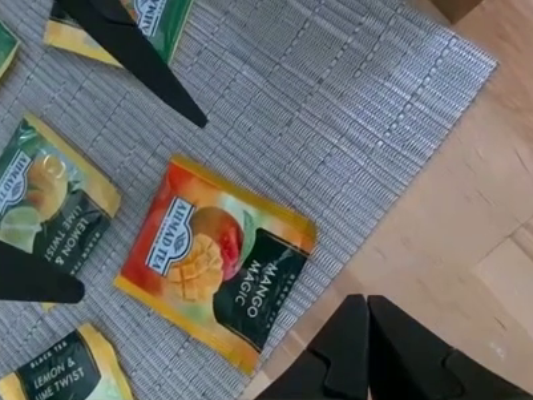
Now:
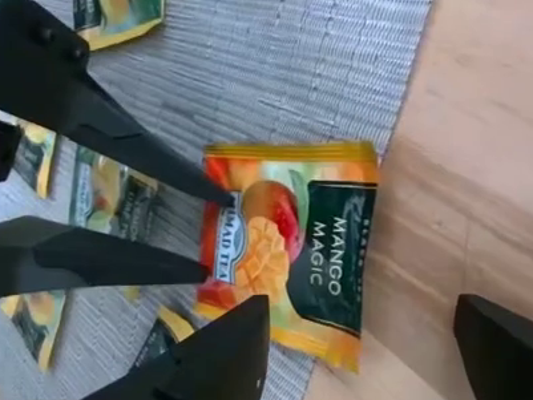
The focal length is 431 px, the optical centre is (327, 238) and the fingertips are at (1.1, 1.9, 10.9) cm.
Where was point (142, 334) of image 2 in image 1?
[46, 338]
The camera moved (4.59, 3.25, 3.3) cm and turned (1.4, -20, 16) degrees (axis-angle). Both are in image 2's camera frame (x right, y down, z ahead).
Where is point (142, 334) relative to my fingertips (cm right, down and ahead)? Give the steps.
Match in image 1: (46, 338)
Lens distortion: small
With the camera's turn undone = (46, 338) rotated by (-1.4, 20, -16) degrees = (257, 381)
Shift in x = 257 - 142 = 115 px
Pixels from centre = 257 - 327 = -70 px
Depth = (focal length * move right - pixels from centre * move ahead) / shift = (431 * 4.59 - (-70) * 3.3) / 115 = (1978.29 - (-231)) / 115 = 2209.29 / 115 = 19.2 cm
Right of the camera = (x - centre x) * depth / focal length = (142 - 327) * 19.2 / 431 = -8.2 cm
Down from the camera = (y - centre y) * depth / focal length = (334 - 238) * 19.2 / 431 = 4.3 cm
From the fingertips = (right, down, depth) - fingertips = (-8.2, 4.3, 19.2) - (1.1, 1.9, 10.9) = (-9.3, 2.4, 8.3) cm
Would the fingertips close on that exact spot? no
